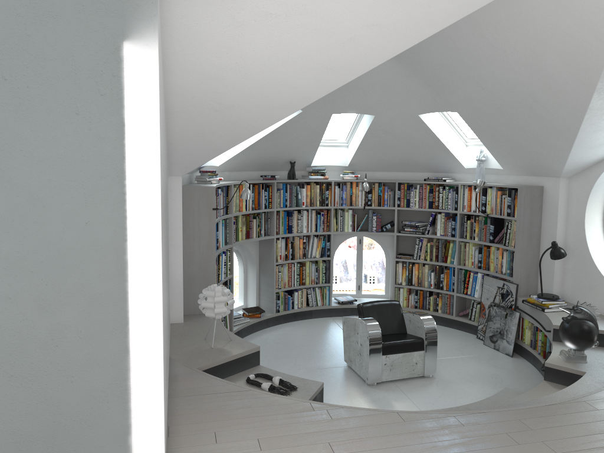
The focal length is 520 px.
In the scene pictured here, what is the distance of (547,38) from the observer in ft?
12.7

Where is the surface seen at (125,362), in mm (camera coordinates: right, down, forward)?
(-882, 758, 2612)

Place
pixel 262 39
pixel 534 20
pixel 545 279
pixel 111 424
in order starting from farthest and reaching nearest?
pixel 545 279, pixel 534 20, pixel 262 39, pixel 111 424

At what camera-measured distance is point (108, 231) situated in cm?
253

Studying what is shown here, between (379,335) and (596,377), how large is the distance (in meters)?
1.97

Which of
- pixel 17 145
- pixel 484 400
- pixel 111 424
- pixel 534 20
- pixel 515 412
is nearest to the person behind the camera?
pixel 17 145

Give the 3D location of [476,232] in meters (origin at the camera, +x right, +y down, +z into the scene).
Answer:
(2.35, 0.29, 7.05)

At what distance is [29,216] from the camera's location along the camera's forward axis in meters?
2.44

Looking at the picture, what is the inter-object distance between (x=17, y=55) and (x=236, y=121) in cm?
193

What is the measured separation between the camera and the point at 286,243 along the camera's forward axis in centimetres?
742

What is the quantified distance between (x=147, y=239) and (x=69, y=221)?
366 mm

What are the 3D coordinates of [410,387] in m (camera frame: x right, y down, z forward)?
(1.12, 1.84, 5.43)

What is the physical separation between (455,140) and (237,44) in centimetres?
465

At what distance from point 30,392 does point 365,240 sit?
3188 centimetres

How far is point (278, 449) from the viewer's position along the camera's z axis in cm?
300

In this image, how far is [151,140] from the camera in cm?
253

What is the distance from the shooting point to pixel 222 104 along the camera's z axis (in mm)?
3855

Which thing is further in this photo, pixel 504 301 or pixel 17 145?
pixel 504 301

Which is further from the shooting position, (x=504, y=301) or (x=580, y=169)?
(x=504, y=301)

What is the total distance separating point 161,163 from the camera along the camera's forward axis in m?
2.82

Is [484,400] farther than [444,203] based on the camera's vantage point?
No

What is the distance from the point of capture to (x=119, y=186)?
8.27 ft

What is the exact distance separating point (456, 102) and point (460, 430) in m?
3.78
